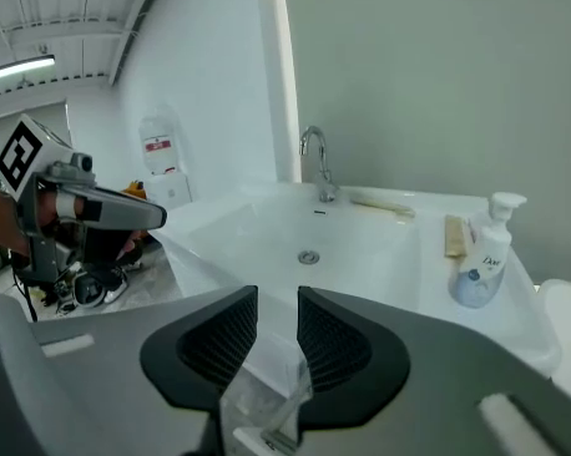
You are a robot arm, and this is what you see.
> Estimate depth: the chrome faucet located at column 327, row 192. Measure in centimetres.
57.8
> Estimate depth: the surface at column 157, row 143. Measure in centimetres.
116.7
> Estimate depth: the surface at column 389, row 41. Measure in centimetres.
42.2
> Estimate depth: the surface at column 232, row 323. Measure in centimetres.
8.7
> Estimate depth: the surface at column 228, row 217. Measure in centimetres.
65.5
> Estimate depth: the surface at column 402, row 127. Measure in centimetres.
55.7
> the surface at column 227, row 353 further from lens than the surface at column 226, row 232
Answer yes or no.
No.
